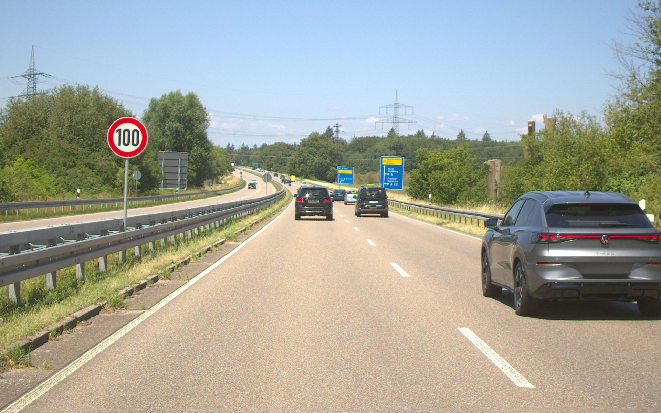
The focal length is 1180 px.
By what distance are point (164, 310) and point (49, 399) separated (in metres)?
6.25

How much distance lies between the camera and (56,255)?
14.5 metres

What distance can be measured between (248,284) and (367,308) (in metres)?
4.13

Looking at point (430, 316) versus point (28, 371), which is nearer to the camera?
point (28, 371)

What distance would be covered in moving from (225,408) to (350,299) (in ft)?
27.4

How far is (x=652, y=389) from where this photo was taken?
906cm

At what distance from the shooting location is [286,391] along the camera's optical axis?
29.2 ft

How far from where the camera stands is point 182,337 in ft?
40.0

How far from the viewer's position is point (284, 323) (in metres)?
13.5

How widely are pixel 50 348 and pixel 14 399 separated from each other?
241 cm

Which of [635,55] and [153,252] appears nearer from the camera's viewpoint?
[153,252]

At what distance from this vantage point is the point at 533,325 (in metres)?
13.4

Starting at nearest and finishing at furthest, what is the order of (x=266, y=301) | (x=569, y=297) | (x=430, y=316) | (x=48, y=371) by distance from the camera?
(x=48, y=371)
(x=569, y=297)
(x=430, y=316)
(x=266, y=301)

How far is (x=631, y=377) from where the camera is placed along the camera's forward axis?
965 cm

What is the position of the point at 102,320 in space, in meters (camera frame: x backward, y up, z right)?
(-13.49, -1.35, -2.58)

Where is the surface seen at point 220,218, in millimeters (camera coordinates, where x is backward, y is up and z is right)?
(-37452, -509, -3409)

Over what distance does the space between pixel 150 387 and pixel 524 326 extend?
5.52 meters

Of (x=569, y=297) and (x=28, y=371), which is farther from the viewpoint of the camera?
(x=569, y=297)

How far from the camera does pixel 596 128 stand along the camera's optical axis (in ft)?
152

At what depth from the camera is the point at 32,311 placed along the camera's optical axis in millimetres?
13377

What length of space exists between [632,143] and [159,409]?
4015cm

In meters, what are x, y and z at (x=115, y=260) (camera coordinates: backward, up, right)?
(-20.21, -0.99, -3.64)

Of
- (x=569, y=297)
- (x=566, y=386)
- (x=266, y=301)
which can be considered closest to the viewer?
(x=566, y=386)
